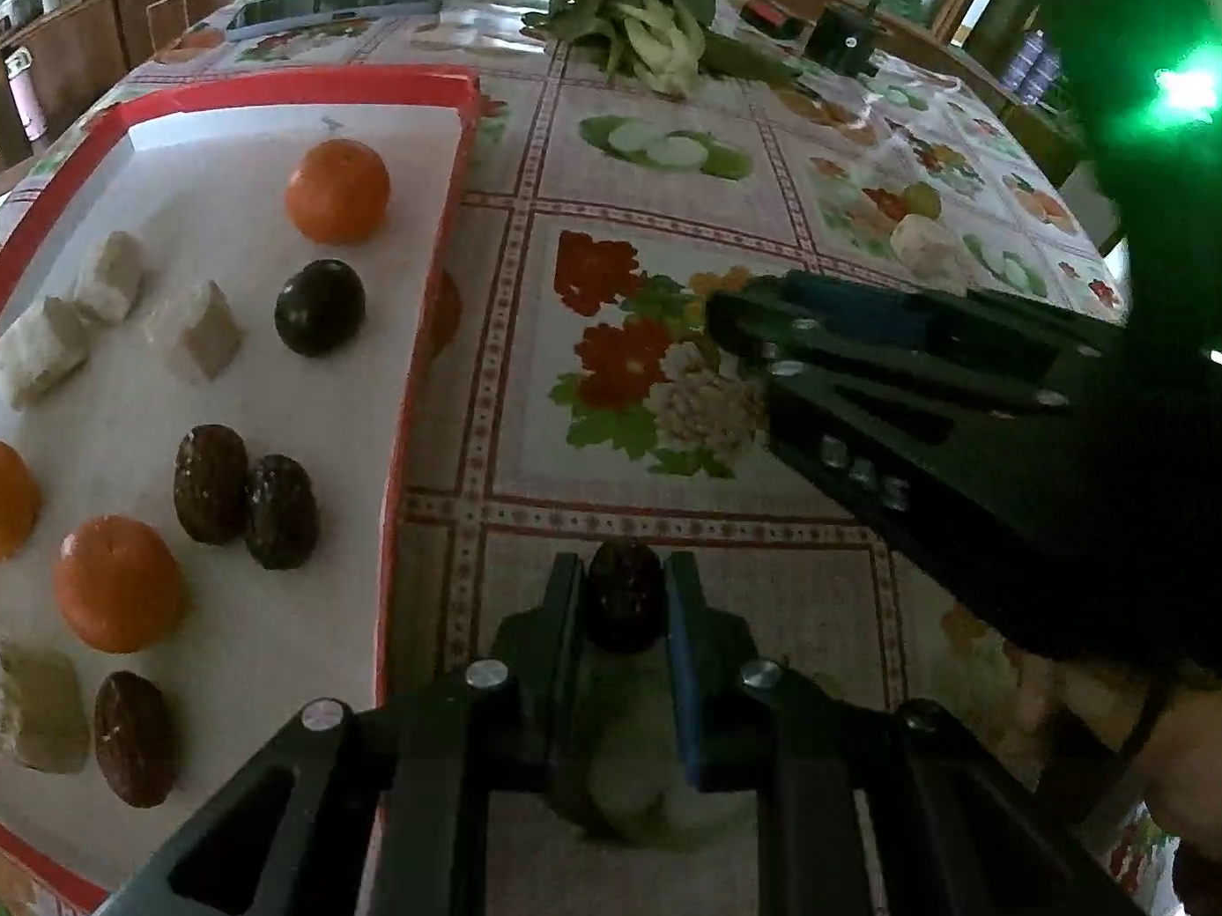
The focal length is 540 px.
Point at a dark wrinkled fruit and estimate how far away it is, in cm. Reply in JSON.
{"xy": [624, 614], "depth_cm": 11.0}
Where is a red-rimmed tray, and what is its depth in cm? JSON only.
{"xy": [303, 85], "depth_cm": 17.1}
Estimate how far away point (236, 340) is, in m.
0.129
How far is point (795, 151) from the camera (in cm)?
26.3
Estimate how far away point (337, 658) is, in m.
0.102
